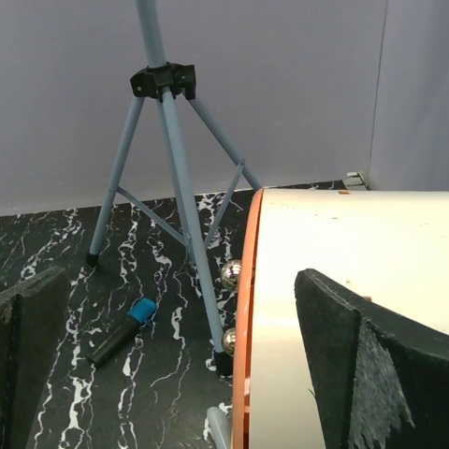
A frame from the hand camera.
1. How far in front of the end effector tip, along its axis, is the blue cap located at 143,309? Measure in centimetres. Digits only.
17.8
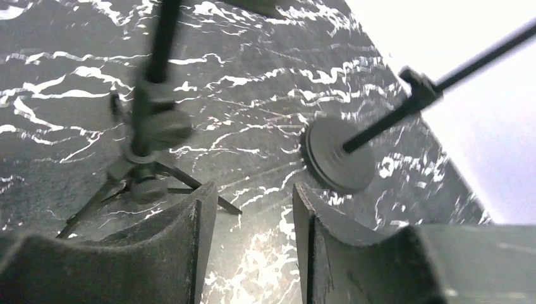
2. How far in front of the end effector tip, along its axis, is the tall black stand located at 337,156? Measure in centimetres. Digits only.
13.6
